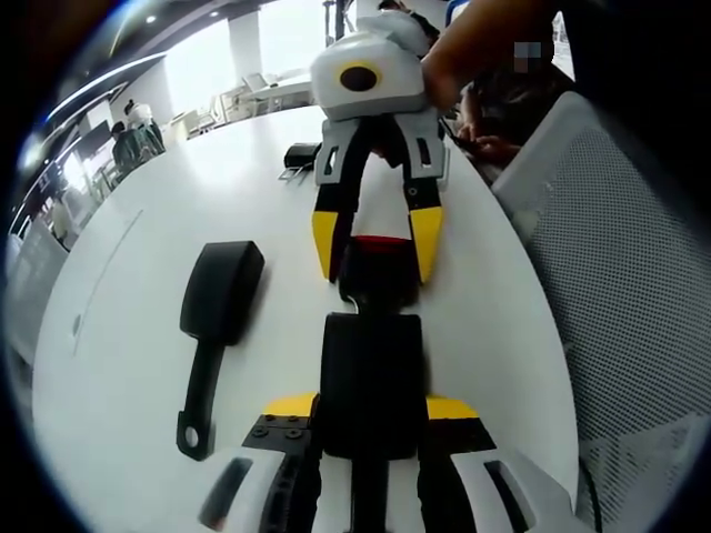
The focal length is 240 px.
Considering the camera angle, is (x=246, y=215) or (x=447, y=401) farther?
(x=246, y=215)

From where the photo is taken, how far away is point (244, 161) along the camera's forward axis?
288 millimetres

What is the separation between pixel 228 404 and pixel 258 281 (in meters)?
0.090

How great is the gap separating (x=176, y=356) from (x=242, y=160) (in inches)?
11.92

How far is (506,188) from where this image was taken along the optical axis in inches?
9.34

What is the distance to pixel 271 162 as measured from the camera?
0.904ft

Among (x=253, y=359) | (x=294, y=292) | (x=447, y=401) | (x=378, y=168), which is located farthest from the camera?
(x=378, y=168)

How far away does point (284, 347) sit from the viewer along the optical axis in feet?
0.441

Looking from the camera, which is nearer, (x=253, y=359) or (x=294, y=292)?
(x=253, y=359)

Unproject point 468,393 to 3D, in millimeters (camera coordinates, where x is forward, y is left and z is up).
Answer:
(117, -58, -63)

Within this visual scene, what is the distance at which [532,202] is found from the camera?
0.204 metres

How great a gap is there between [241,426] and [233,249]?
11.5 centimetres

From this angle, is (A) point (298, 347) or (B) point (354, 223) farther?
(B) point (354, 223)

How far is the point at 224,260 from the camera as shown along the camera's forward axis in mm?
138

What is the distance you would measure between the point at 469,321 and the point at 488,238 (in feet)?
0.290

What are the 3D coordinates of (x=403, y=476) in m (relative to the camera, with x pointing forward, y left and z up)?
(0.092, -0.019, -0.101)

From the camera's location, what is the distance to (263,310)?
148 millimetres

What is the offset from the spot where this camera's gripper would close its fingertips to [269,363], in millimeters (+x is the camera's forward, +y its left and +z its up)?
(12, 63, 10)

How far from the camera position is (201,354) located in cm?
12.2

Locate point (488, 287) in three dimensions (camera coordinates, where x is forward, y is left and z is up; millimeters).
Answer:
(158, -89, -2)

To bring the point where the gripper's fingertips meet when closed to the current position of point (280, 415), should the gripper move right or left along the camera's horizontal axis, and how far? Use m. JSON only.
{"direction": "left", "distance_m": 0.038}

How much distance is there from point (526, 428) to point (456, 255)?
136 millimetres

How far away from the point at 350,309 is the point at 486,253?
4.71 inches

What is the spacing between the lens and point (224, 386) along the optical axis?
0.117 metres

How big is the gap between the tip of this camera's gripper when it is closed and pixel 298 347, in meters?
0.053

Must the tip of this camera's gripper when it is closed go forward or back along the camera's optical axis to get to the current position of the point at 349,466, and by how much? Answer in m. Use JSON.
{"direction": "back", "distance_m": 0.020}

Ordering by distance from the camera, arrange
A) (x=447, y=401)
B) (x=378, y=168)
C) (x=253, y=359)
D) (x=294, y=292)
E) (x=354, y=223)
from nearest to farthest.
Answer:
1. (x=447, y=401)
2. (x=253, y=359)
3. (x=294, y=292)
4. (x=354, y=223)
5. (x=378, y=168)
